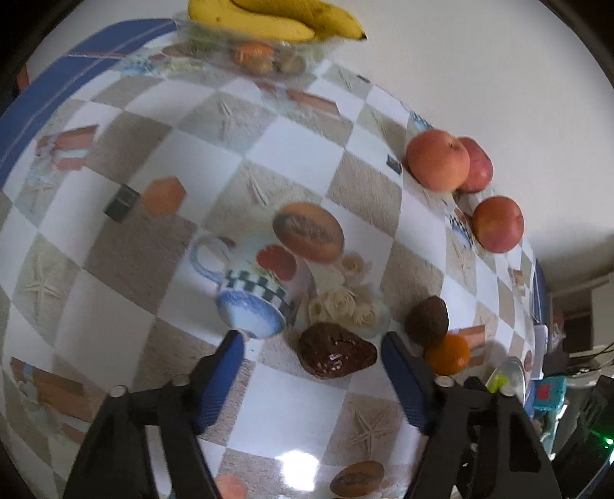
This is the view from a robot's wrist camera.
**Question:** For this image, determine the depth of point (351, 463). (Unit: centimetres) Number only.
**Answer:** 13.5

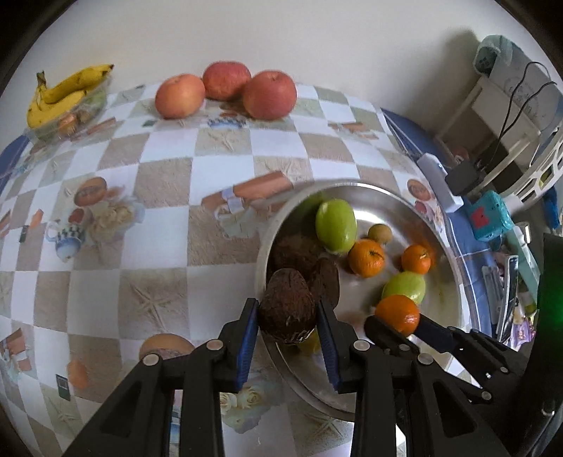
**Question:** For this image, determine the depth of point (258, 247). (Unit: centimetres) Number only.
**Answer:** 19.5

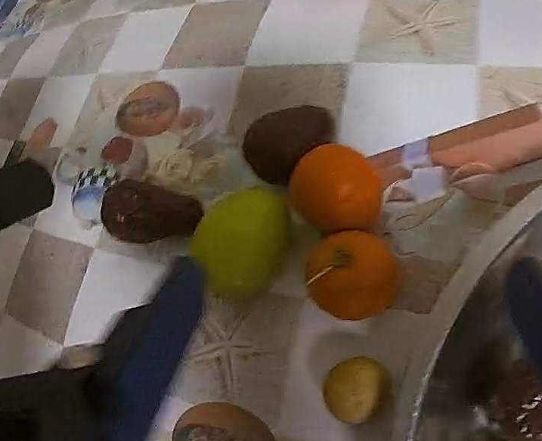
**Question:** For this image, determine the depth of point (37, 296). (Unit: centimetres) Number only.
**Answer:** 26.8

